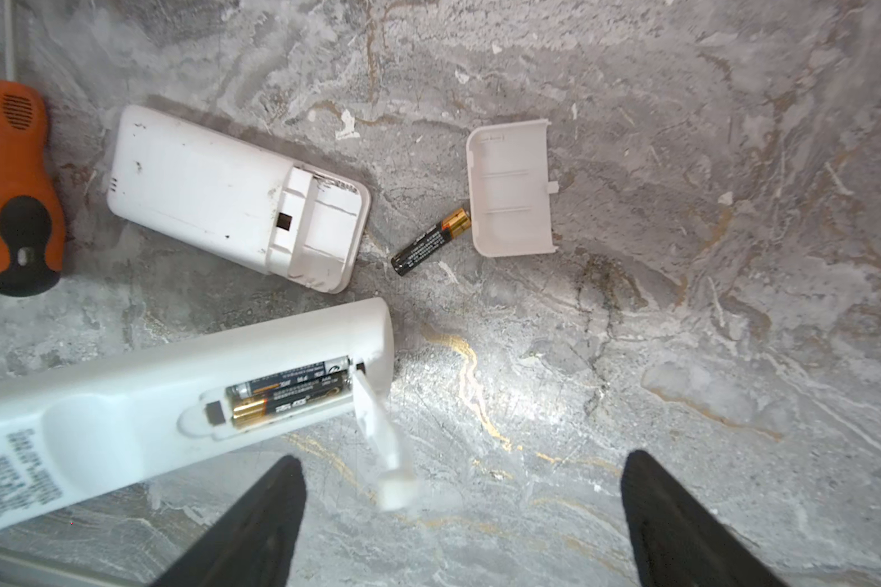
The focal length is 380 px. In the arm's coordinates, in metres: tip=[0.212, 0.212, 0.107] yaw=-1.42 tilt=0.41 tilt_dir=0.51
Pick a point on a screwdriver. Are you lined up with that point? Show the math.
Screwdriver: at (18, 218)
Spot straight below the gripper: (484, 351)
Offset right in the picture ~ -0.231 m
Offset up in the picture ~ 0.062 m
Picture right, in the arm's axes = (cos(yaw), sin(yaw)) = (cos(-1.42), sin(-1.42)) = (0.150, -0.989)
Picture up, in the arm's axes = (-sin(yaw), cos(yaw)) = (0.989, 0.150)
Move = offset right * picture right + offset up * picture up = -0.231 * (0.150, -0.989) + 0.062 * (0.989, 0.150) = (0.027, 0.238) m
Goal = tip + move = (0.212, 0.212) + (0.027, 0.238) = (0.239, 0.450) m
Length of the move = sqrt(0.027**2 + 0.238**2) = 0.240 m
Lined up (within 0.02 m)? 0.240 >= 0.02, so no
